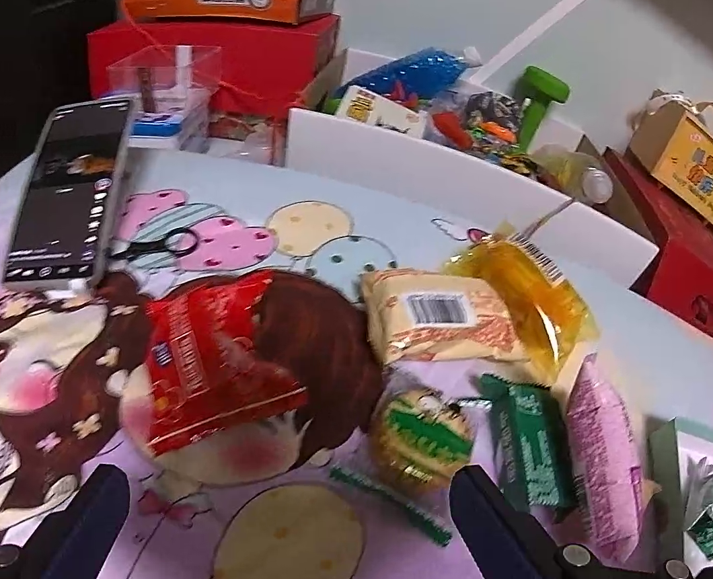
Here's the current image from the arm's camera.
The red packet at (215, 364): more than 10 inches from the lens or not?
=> No
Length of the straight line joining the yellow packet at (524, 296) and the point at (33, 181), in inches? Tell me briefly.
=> Roughly 13.7 inches.
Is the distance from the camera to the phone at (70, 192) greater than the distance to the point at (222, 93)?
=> No
